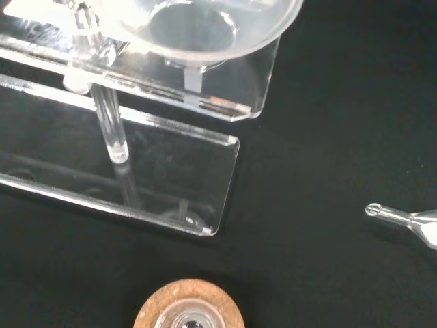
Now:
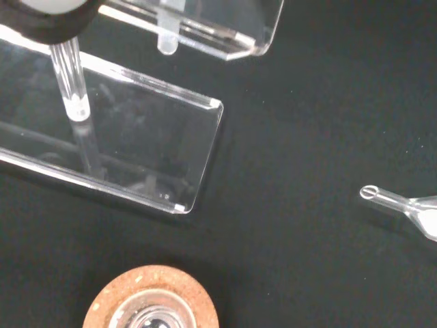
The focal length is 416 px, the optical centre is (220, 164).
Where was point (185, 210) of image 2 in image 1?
[211, 232]
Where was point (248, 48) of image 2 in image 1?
[246, 113]
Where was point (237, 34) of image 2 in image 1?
[237, 105]
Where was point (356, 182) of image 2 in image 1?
[361, 200]
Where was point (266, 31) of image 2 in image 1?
[258, 100]
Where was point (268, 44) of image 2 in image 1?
[260, 110]
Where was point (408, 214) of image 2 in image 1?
[411, 228]
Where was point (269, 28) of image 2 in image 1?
[260, 98]
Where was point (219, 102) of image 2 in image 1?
[236, 139]
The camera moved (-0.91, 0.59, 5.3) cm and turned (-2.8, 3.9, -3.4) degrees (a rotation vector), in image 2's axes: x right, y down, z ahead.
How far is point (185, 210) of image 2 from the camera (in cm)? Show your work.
Match in image 1: (211, 232)
Lens distortion: small
With the camera's turn undone = (211, 232) rotated by (2.8, -3.9, 3.4) degrees = (179, 210)
Disparity in x = 179 - 185 = -6 px, too small to triangulate
Depth by eye ≈ 29.5 cm
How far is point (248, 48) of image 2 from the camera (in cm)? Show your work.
Match in image 1: (246, 113)
Lens distortion: small
With the camera's turn undone = (246, 113) rotated by (2.8, -3.9, 3.4) degrees = (221, 93)
Disparity in y = 93 - 48 = 45 px
Pixels from centre = 93 - 164 = -71 px
Depth = (focal length · move down - pixels from centre · move ahead) / disparity = (416 · 0.59 - (-71) · 5.3) / 45 = (245.44 - (-376.3)) / 45 = 621.74 / 45 = 13.8 cm
